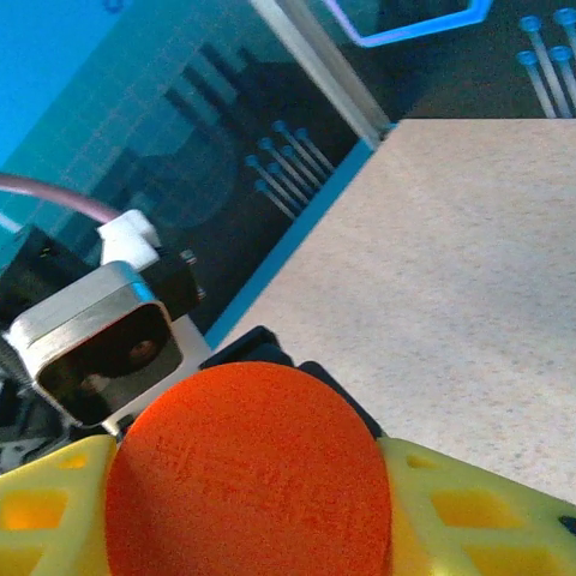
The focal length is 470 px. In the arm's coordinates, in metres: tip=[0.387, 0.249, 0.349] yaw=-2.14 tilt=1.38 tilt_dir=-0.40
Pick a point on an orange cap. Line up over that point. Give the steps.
Orange cap: at (247, 473)
Spot straight below the gripper: (249, 467)
Error right in the image: about 0.010 m
Error up in the image: about -0.010 m
Image right, in the arm's axes = (cos(yaw), sin(yaw)) = (cos(-2.14), sin(-2.14)) = (-0.539, -0.842)
Image up, in the arm's axes = (-sin(yaw), cos(yaw)) = (0.842, -0.539)
Move = error right * image right + error up * image up = 0.010 * (-0.539, -0.842) + (-0.010) * (0.842, -0.539) = (-0.014, -0.003) m
Target = tip + move = (0.387, 0.249) + (-0.014, -0.003) = (0.373, 0.246) m
Length of the move = sqrt((-0.014)^2 + (-0.003)^2) = 0.014 m
Already lined up (within 0.02 m)? 0.014 < 0.02, so yes
